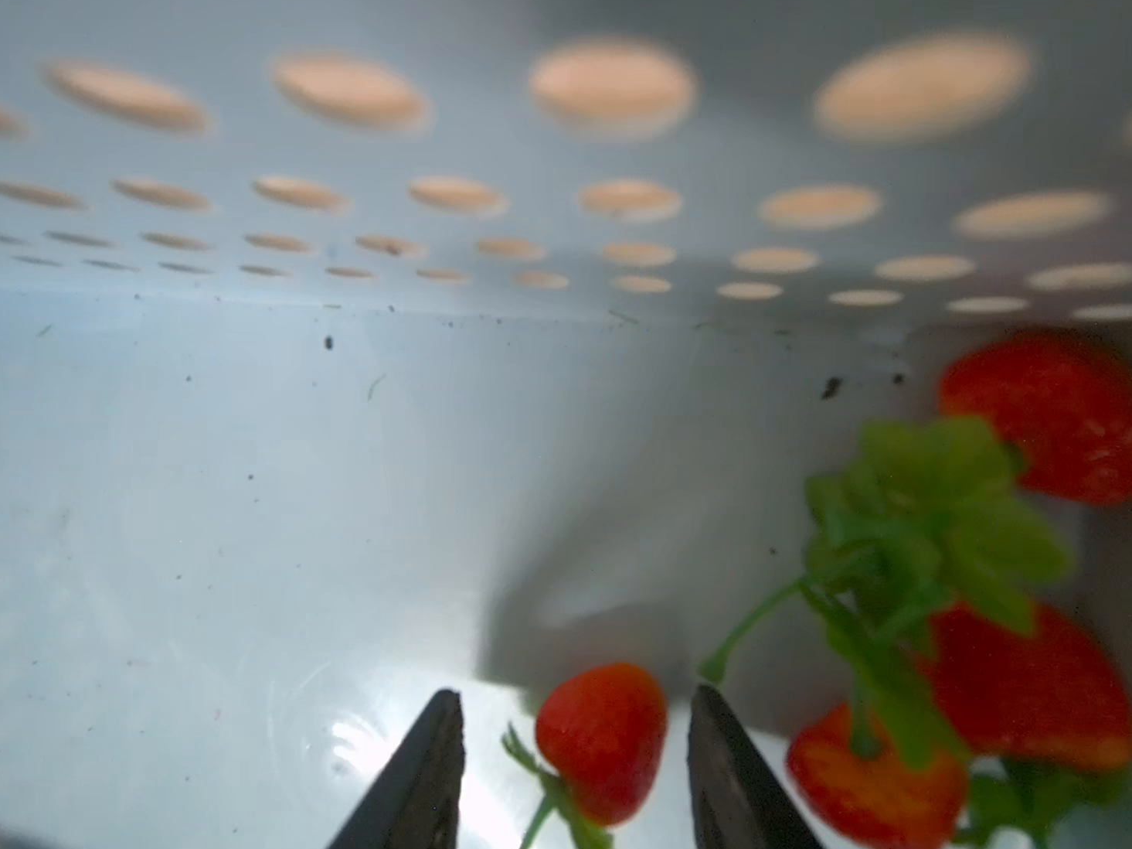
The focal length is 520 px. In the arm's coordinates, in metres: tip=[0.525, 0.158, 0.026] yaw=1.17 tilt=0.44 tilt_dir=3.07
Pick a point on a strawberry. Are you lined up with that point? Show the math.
Strawberry: pixel (602, 740)
Spot straight below the gripper: (559, 725)
Offset right in the image ~ 0.008 m
Offset up in the image ~ 0.001 m
Image right, in the arm's axes = (cos(yaw), sin(yaw)) = (cos(1.17), sin(1.17)) = (0.390, 0.921)
Image up, in the arm's axes = (-sin(yaw), cos(yaw)) = (-0.921, 0.390)
Move = offset right * image right + offset up * image up = 0.008 * (0.390, 0.921) + 0.001 * (-0.921, 0.390) = (0.002, 0.008) m
Goal = tip + move = (0.525, 0.158) + (0.002, 0.008) = (0.527, 0.166) m
Distance to move = sqrt(0.002**2 + 0.008**2) = 0.008 m
Lined up (within 0.02 m)? 0.008 < 0.02, so yes
